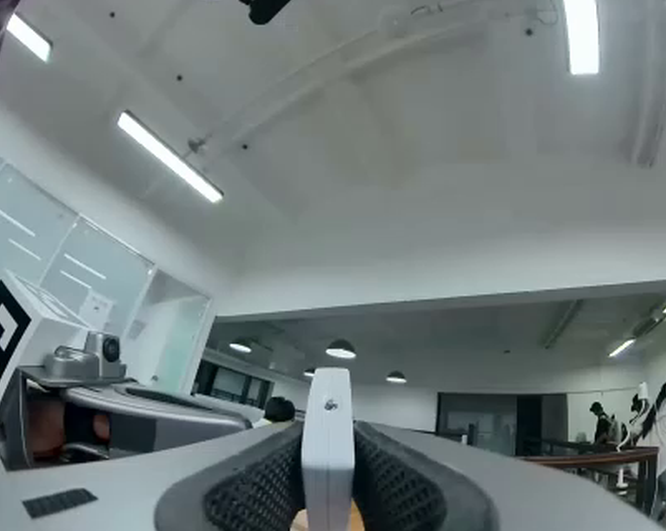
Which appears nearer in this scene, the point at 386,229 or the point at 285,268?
the point at 386,229

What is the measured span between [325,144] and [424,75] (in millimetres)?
1405

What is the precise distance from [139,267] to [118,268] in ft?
1.002

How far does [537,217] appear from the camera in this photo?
6.810 feet

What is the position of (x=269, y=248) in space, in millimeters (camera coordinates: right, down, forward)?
(-1063, -287, 4140)

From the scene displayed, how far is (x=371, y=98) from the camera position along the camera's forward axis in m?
2.512

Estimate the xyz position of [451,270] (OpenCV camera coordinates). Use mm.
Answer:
(1119, 30, 2260)

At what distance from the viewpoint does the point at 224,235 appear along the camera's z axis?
4.252 metres

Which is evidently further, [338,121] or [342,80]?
[338,121]

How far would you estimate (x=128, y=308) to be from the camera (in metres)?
2.750

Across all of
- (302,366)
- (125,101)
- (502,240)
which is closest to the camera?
(502,240)

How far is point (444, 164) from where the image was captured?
2.964 meters

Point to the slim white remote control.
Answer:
(330, 429)

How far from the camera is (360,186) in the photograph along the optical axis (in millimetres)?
3530

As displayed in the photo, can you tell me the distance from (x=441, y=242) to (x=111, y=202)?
4214 millimetres

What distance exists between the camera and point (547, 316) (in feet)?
15.207

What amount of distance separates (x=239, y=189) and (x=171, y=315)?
246.7cm

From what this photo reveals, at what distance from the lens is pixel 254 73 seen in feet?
7.879
